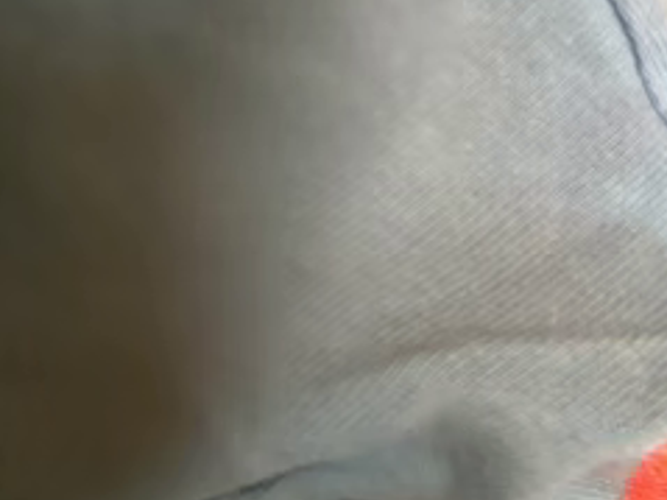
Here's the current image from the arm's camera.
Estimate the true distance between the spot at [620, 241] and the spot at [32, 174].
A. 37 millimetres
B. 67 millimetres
B. 67 millimetres
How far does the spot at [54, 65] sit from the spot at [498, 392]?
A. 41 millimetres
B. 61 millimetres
B. 61 millimetres
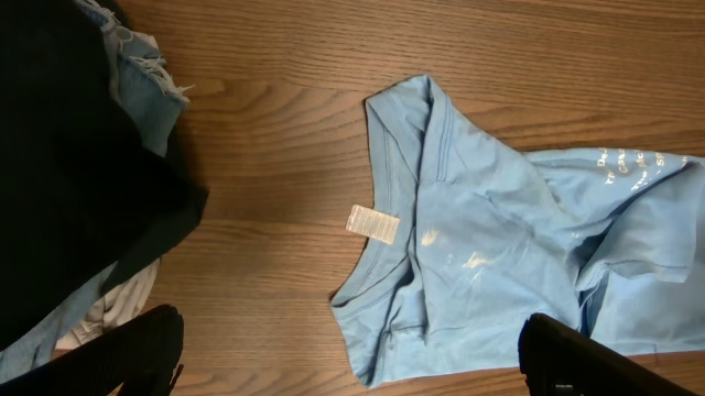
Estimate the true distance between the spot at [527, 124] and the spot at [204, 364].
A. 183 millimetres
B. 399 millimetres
B. 399 millimetres
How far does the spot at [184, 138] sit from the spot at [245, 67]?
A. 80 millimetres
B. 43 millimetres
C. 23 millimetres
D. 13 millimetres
A. 80 millimetres
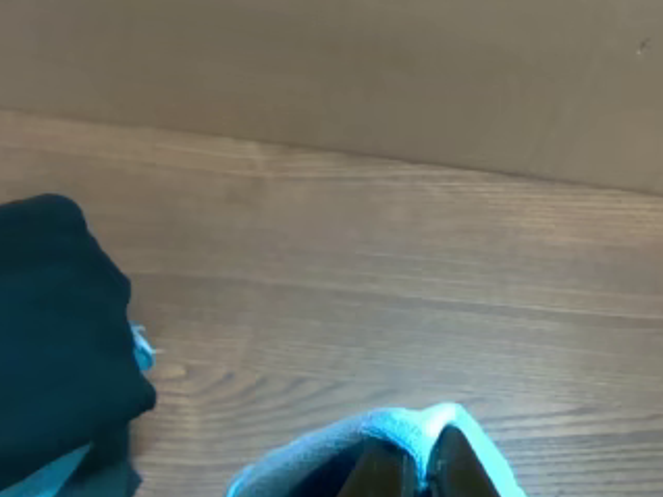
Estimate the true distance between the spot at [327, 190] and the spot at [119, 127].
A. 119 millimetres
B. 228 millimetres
B. 228 millimetres
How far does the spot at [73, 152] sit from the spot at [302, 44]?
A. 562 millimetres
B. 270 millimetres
B. 270 millimetres
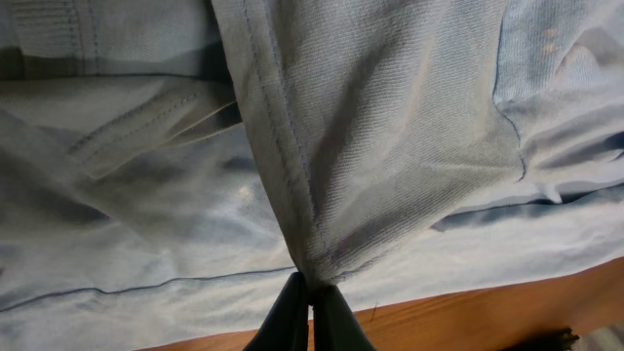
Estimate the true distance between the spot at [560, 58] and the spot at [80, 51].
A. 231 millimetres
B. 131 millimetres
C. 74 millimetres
A. 231 millimetres
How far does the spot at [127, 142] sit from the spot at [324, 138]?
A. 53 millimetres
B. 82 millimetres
B. 82 millimetres
